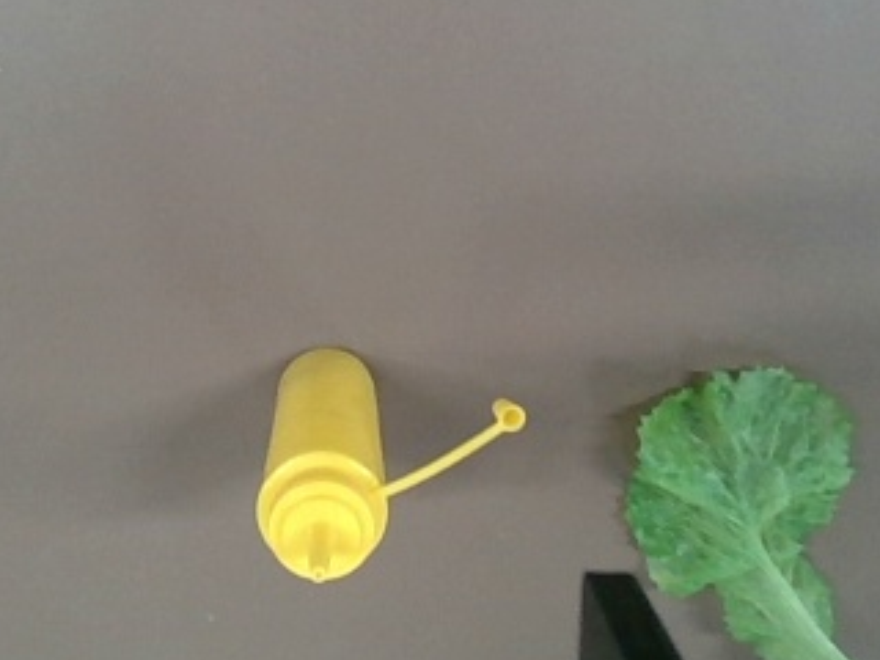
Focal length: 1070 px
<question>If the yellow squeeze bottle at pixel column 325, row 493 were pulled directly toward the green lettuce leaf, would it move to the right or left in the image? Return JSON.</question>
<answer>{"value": "right"}</answer>
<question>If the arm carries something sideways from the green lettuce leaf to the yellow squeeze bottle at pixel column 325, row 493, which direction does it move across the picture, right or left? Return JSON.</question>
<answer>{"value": "left"}</answer>
